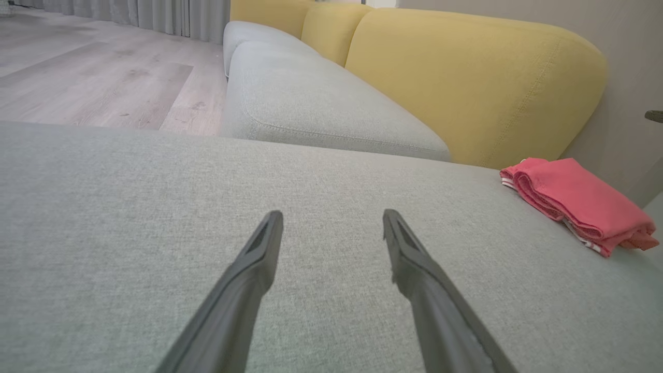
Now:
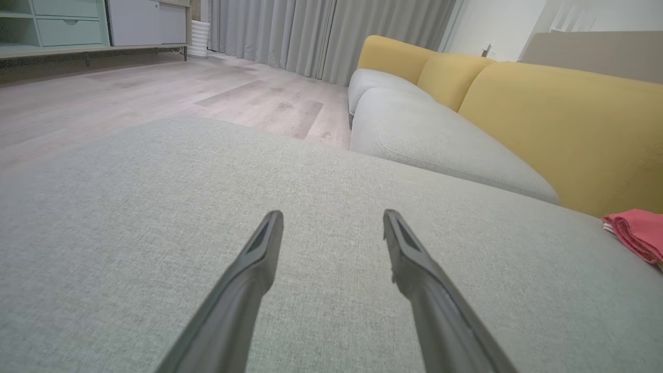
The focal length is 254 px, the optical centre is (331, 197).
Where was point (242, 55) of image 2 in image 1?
[71, 10]
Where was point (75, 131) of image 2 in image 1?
out of view
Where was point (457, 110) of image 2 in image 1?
[343, 64]
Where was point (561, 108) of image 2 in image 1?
[441, 54]
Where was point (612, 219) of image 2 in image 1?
[512, 174]
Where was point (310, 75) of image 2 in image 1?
[173, 33]
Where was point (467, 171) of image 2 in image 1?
[357, 136]
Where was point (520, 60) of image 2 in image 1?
[397, 6]
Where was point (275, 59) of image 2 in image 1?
[121, 14]
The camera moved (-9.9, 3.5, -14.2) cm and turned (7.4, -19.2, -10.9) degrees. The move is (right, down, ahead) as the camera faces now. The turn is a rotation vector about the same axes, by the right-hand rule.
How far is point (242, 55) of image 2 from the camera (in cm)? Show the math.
Same point in image 1: (71, 10)
Lens distortion: too large to triangulate
Depth ≈ 340.9 cm
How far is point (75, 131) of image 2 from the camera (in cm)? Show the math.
Same point in image 1: out of view, so can't triangulate
Depth ≈ 97.7 cm
